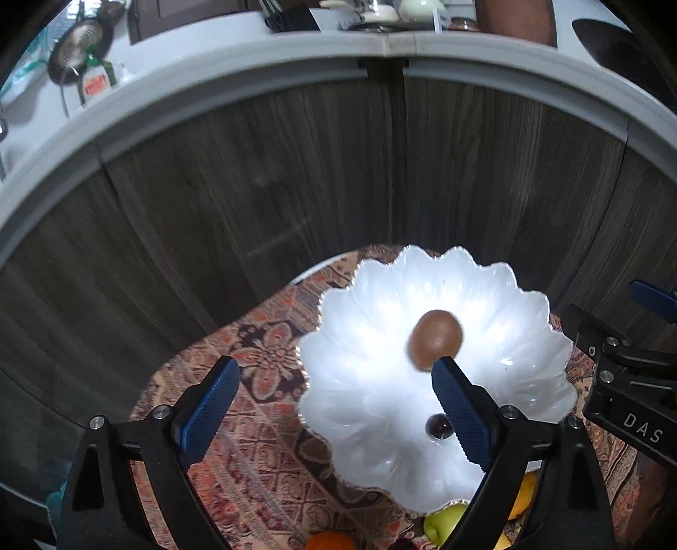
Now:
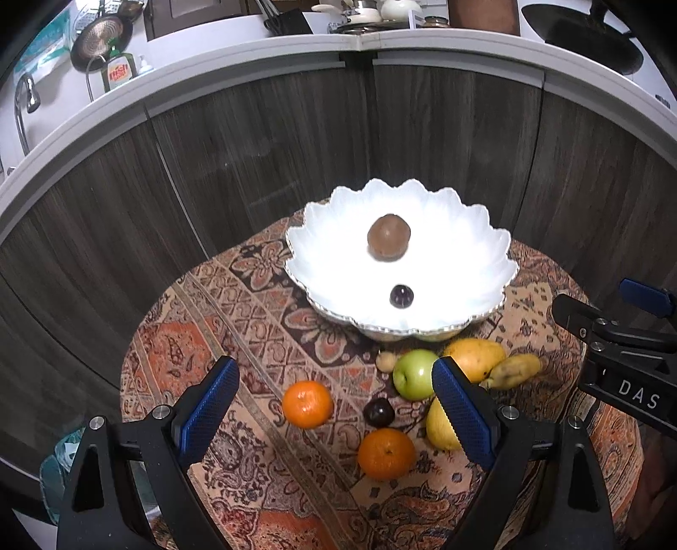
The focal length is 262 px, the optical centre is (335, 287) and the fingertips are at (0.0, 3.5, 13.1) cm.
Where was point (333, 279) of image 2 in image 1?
[358, 393]
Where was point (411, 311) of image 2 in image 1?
[450, 441]
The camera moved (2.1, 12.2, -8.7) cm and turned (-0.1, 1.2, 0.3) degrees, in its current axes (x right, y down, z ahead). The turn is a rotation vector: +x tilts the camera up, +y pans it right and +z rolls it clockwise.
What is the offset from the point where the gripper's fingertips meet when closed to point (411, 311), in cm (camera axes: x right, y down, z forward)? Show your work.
Match in image 1: (450, 441)
Lens distortion: too large to triangulate
Estimated depth ≈ 29.4 cm
Right of the camera ≈ 8.9 cm
Down from the camera ≈ 2.8 cm
Offset = (right, down, depth) - fingertips = (8.9, 2.8, 29.4) - (0.0, 3.5, 13.1) = (8.9, -0.7, 16.3) cm
Between the fingers? no
